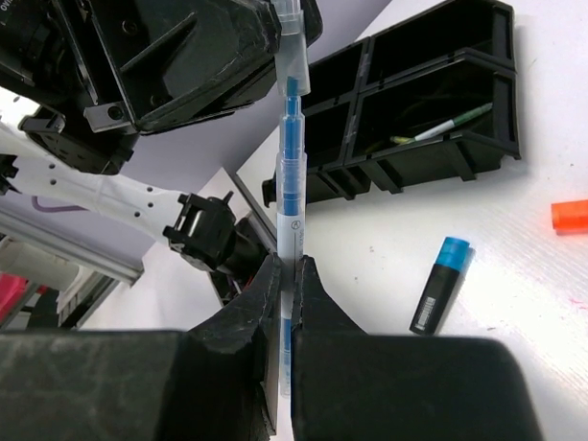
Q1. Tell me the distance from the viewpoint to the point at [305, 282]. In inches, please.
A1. 4.4 in.

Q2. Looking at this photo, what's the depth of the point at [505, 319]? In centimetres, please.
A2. Close to 32.6 cm.

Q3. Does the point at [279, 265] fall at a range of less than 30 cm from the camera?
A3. Yep.

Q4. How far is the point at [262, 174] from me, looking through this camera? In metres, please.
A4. Depth: 0.701 m.

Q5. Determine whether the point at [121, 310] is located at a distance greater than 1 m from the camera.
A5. Nope.

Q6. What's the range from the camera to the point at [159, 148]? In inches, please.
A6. The camera is 28.8 in from the point at [159, 148].

